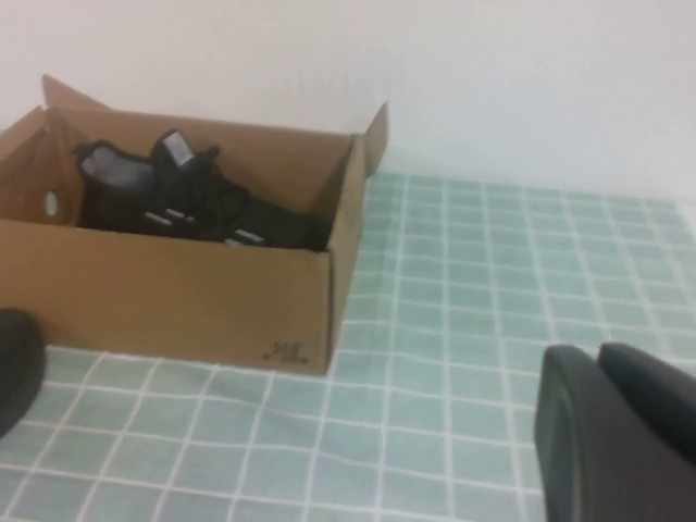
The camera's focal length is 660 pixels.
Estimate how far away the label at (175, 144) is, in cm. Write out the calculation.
Physical span ~ 3.0 cm
Edge pixels: (169, 135), (187, 161)
Span in the image = sqrt((187 - 169)**2 + (161 - 135)**2) = 32 px
Depth = focal length * physical span / span in the image = 660 * 3.0 / 32 = 61.9 cm
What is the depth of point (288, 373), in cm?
53.0
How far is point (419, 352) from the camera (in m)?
0.555
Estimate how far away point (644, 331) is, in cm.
57.5
